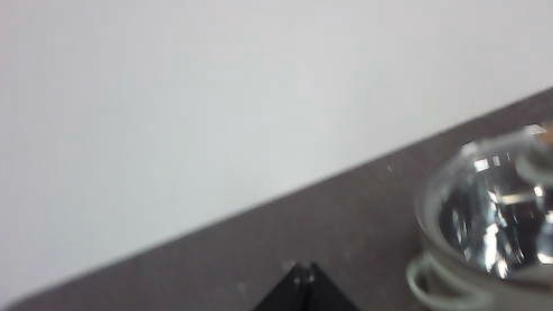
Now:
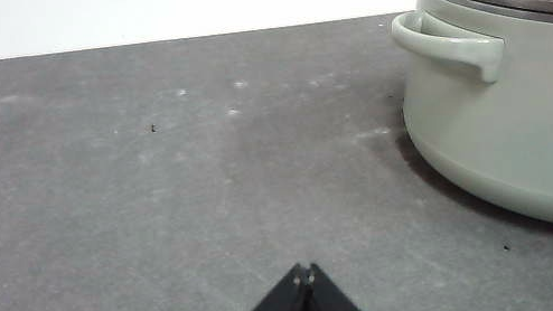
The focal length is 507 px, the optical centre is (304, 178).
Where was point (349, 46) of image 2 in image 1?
[369, 202]
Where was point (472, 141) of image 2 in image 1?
out of view
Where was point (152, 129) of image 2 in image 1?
out of view
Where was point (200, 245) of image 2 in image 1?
out of view
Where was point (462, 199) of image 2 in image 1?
out of view
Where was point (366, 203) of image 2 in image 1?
out of view
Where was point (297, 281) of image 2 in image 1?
on the gripper
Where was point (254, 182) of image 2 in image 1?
out of view
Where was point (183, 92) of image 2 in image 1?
[244, 288]
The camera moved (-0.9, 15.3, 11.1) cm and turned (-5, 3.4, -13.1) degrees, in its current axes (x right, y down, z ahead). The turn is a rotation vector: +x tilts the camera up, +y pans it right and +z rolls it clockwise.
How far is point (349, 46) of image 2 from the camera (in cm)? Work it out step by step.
In image 1: (369, 202)
Lens distortion: small
Corrected for the turn = (369, 202) rotated by (5, -3.4, 13.1) degrees = (337, 169)
Disparity in y = 169 − 46 = 123 px
Pixels from centre = 169 − 178 = -9 px
Depth = (focal length × move down − pixels from centre × move ahead) ÷ disparity = (507 × 15.3 − (-9) × 11.1) ÷ 123 = (7757.1 − (-99.9)) ÷ 123 = 7857 ÷ 123 = 63.9 cm
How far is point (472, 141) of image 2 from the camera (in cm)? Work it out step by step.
In image 1: out of view, so can't triangulate
Estimated depth ≈ 30.9 cm
